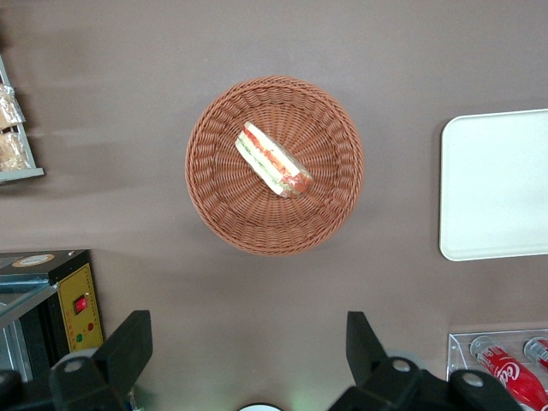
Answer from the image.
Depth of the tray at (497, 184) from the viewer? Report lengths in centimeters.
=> Estimated at 60.0 centimeters.
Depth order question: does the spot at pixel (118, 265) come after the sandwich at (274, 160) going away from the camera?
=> yes
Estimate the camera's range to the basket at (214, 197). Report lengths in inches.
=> That's 23.1 inches.
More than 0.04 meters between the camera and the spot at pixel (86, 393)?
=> yes
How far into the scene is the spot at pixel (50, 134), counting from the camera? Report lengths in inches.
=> Approximately 23.2 inches.
